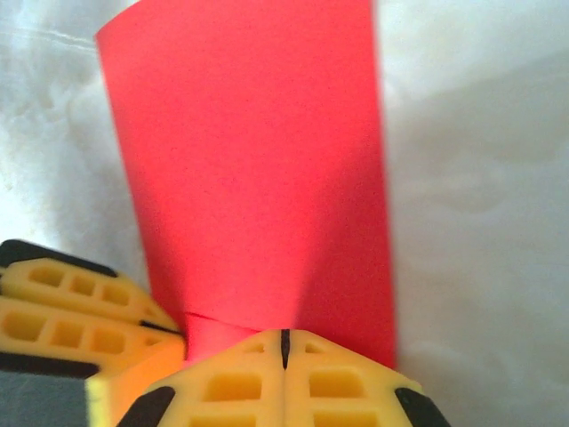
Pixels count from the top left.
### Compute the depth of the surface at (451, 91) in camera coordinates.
2.6 in

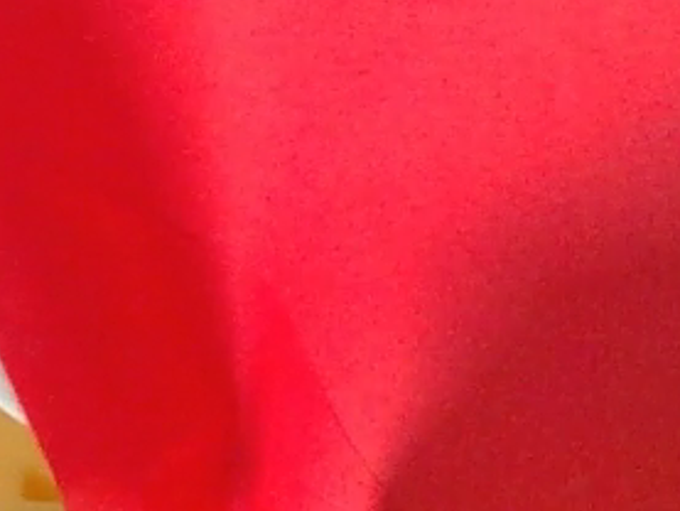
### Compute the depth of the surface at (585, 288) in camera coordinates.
2.9 in

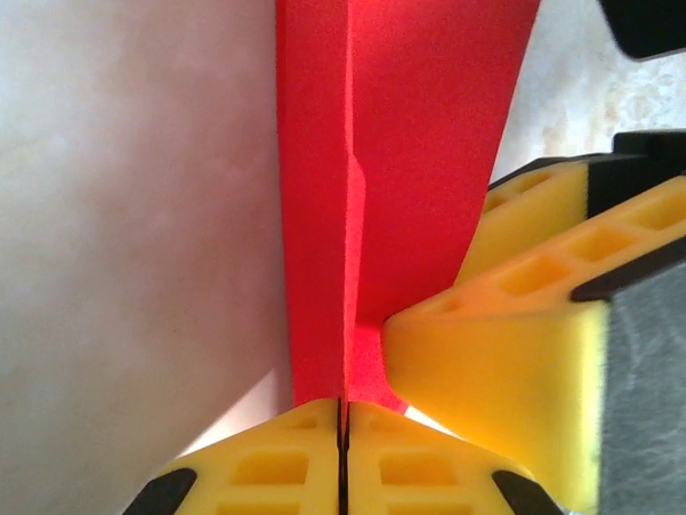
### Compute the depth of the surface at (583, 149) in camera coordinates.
9.4 in

